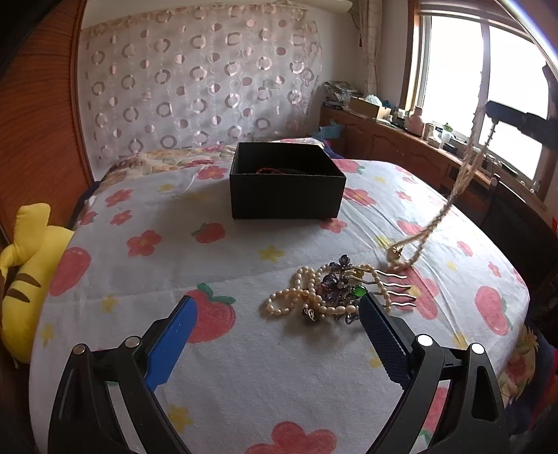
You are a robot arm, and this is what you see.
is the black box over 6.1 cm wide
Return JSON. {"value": true}
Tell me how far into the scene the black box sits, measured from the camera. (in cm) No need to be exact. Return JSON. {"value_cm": 23}
